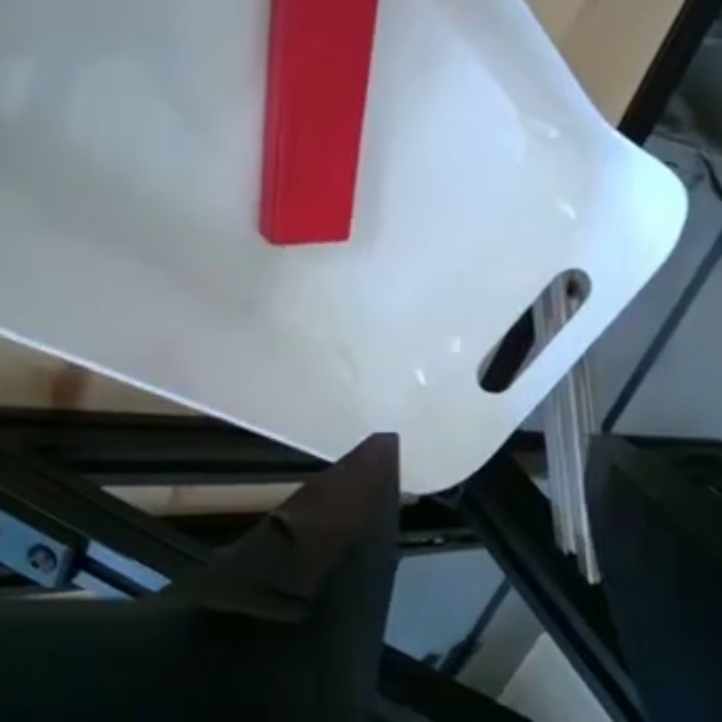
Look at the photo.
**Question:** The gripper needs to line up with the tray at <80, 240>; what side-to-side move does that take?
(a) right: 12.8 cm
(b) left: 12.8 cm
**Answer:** b

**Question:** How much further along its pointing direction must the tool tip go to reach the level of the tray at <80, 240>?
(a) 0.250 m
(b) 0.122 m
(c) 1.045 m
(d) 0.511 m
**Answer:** b

